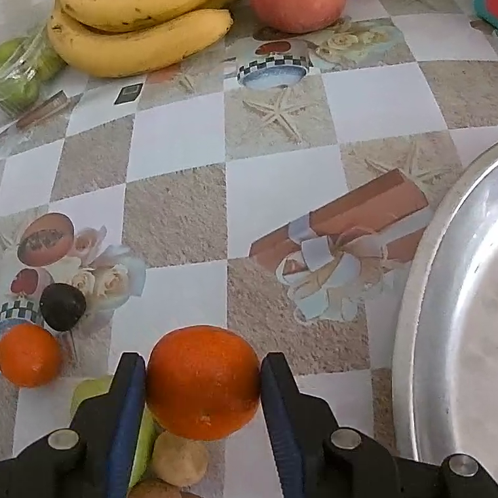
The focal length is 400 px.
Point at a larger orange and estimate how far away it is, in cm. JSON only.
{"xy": [202, 373], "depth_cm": 11.5}
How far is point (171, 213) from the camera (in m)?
0.229
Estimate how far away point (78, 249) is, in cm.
24.8
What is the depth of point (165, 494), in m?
0.152
